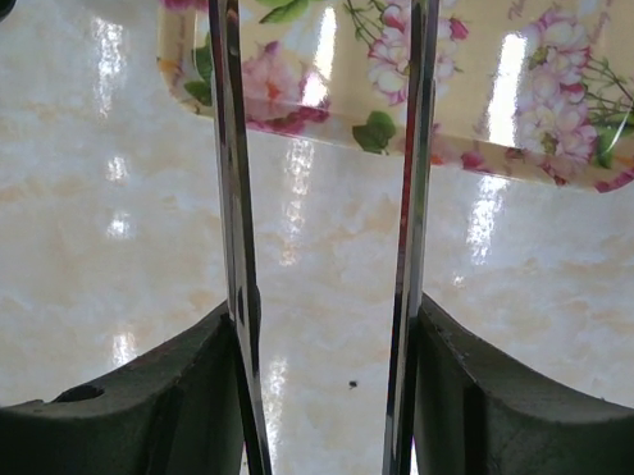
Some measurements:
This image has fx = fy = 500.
(1) I'm trying to figure out if pixel (552,205) or pixel (183,412) is closer to the camera. Which?
Solution: pixel (183,412)
(2) How big is the depth gap between pixel (511,187) and pixel (181,347)?
Solution: 13.5 cm
(3) the depth at pixel (185,304)?
Solution: 28.5 cm
(4) How far is pixel (32,310) from me, looking through this camera?
Solution: 30.1 cm
(5) What is the distance between the camera and pixel (603,167)?
Solution: 21.4 cm
